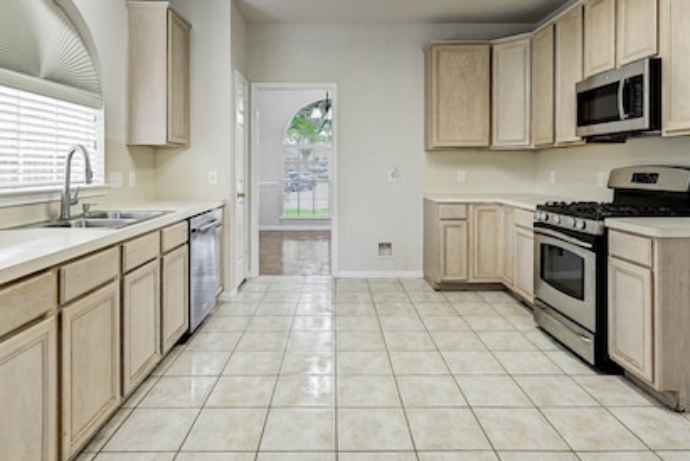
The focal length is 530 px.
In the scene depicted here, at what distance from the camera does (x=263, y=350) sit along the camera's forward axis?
11.4 ft

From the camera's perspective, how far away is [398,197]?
564 cm

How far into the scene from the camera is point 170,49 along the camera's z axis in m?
4.07

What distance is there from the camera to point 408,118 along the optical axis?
5559 millimetres

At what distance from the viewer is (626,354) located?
2834mm

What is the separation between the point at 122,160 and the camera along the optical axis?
4.01m

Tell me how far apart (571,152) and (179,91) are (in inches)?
136

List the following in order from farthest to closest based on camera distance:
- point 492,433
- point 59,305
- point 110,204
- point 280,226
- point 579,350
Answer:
point 280,226 > point 110,204 > point 579,350 > point 492,433 > point 59,305

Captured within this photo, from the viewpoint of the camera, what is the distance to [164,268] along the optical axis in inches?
125

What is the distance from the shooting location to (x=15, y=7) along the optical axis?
2.68 meters

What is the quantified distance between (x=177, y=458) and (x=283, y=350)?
1.30m

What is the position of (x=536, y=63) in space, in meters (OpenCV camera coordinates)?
(1.73, -1.52, 4.68)

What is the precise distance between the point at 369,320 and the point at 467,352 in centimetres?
95

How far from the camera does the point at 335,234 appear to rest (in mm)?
5697

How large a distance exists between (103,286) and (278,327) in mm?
1793

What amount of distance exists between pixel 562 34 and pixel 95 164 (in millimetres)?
3655

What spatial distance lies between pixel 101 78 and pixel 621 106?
132 inches

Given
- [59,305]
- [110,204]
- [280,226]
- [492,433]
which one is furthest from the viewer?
[280,226]

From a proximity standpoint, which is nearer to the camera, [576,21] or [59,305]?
[59,305]

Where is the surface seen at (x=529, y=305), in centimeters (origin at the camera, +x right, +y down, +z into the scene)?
(156, 62, 449)

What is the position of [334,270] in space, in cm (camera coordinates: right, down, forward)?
(-11, 41, 574)

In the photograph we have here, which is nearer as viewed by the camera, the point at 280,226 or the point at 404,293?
the point at 404,293
